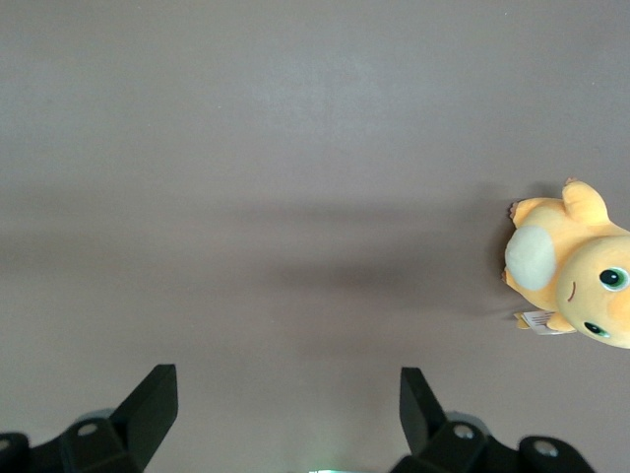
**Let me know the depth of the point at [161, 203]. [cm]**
About 57.4 centimetres.

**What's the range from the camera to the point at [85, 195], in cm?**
About 57.4 centimetres.

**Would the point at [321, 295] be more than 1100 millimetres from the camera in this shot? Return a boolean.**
False

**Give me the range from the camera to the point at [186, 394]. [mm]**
About 688 millimetres.

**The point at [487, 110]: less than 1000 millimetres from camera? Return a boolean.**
True

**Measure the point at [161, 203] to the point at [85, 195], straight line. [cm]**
About 11.2 centimetres.

